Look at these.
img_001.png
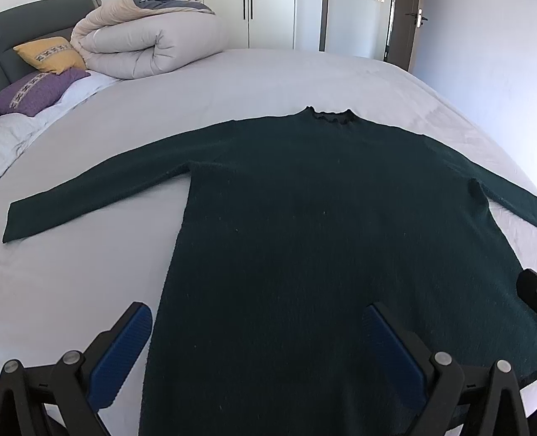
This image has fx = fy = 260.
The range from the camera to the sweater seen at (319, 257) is 270 millimetres.
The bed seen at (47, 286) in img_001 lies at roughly 217 millimetres from the camera.
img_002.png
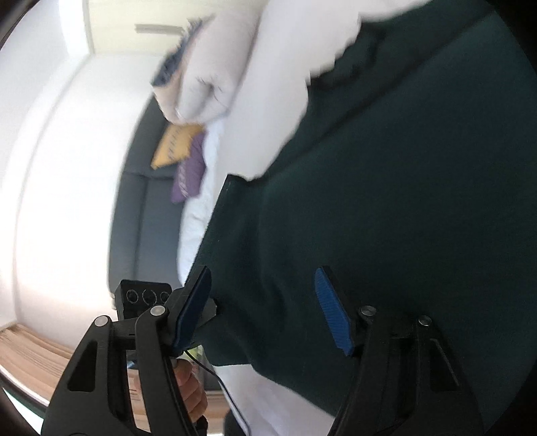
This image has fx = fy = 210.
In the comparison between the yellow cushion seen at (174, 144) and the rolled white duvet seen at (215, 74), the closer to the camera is the rolled white duvet.
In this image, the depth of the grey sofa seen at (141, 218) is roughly 1314 millimetres.
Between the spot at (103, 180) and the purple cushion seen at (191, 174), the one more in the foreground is the purple cushion seen at (191, 174).
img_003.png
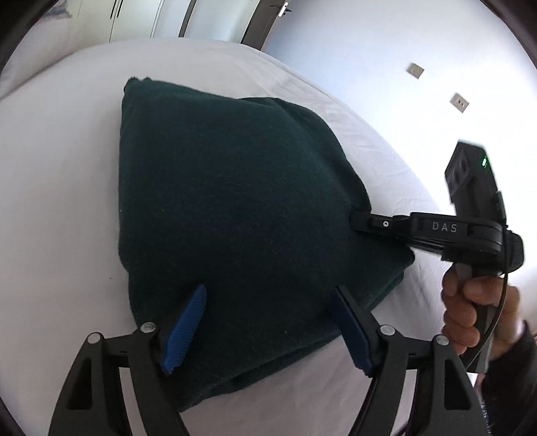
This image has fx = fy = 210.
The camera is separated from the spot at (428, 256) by 253 millimetres.
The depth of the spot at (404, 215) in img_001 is 321 millimetres.
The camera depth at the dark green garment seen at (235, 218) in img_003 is 137 millimetres.
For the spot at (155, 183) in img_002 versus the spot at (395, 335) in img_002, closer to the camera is the spot at (395, 335) in img_002.
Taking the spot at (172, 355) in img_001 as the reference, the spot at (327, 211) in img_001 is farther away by 132 millimetres.
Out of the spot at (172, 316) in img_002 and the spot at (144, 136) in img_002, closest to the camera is the spot at (172, 316) in img_002.
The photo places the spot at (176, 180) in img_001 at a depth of 363 millimetres.
